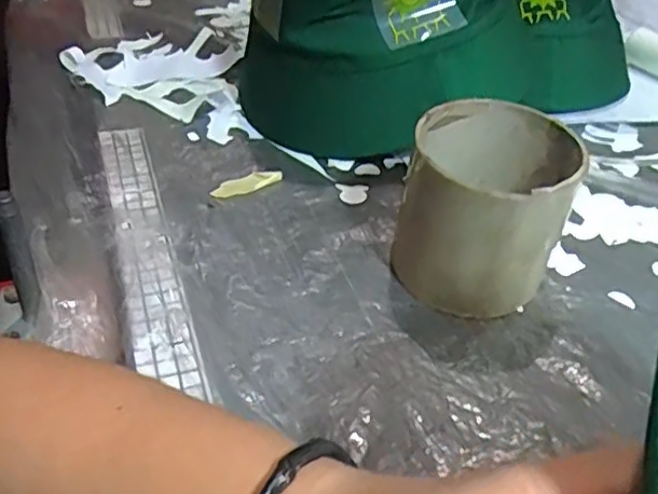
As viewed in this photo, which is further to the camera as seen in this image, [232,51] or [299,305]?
[232,51]

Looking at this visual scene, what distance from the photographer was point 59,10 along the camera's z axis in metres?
0.712

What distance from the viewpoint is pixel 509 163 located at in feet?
1.291

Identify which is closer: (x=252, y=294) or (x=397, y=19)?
(x=252, y=294)

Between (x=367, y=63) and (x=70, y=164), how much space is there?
0.701 feet

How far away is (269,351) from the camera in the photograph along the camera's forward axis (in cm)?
33.6

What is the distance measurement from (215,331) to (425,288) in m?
0.117

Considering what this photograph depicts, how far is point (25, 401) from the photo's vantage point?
0.238 meters

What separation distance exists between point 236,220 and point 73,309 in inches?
4.29

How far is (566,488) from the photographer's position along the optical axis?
139 mm

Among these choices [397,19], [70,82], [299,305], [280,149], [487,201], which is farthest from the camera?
[70,82]

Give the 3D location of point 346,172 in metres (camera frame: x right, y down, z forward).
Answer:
(0.013, -0.054, 0.471)

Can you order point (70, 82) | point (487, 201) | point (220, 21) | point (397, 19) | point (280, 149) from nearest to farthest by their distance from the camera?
1. point (487, 201)
2. point (397, 19)
3. point (280, 149)
4. point (70, 82)
5. point (220, 21)

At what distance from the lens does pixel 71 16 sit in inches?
28.39

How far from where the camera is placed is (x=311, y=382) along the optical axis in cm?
32.2

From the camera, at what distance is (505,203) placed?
12.32 inches

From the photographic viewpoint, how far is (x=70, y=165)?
44.9 centimetres

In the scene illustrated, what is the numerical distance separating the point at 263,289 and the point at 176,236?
6.3cm

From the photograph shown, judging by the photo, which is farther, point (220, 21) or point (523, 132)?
point (220, 21)

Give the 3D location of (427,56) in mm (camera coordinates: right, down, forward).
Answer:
(67, -129, 445)

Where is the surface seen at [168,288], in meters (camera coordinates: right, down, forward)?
(-0.089, 0.023, 0.364)

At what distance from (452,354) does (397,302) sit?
42 millimetres

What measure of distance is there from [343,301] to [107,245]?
0.457 feet
